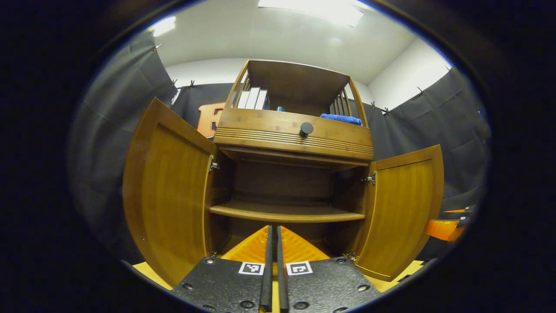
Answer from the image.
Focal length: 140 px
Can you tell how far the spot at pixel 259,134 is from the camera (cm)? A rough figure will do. 35 cm, roughly.
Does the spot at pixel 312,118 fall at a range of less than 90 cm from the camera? Yes.
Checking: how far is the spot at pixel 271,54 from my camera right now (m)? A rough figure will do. It's roughly 1.36 m from the lens.
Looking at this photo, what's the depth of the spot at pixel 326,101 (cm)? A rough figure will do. Its depth is about 74 cm.
